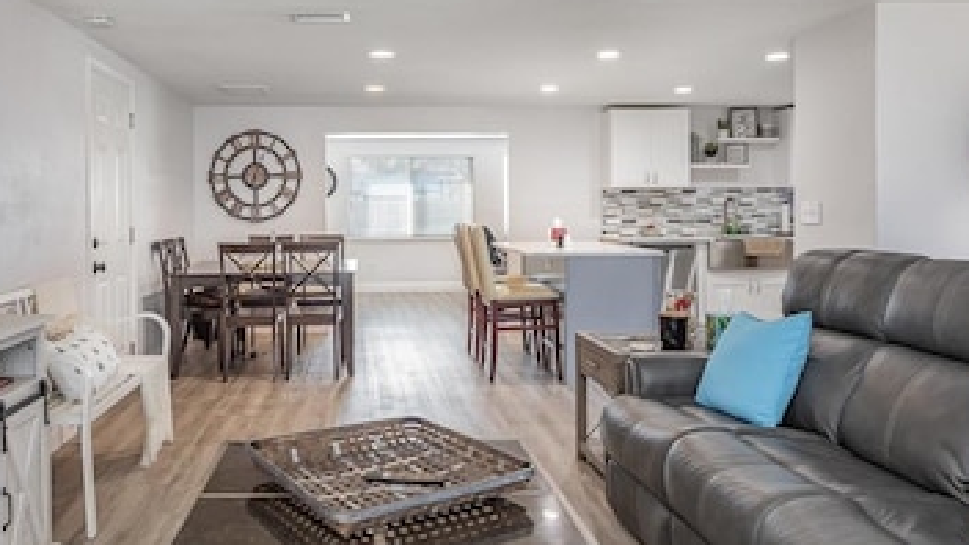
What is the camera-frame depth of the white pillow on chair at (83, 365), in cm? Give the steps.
Edges: (47, 363), (121, 363)
Physical size parallel to the image plane: about 29.8 cm
Size in the image = 121 - 47 = 74 px
Focal length: about 810 px
Depth = focal length * physical size / size in the image = 810 * 29.8 / 74 = 326.2 cm
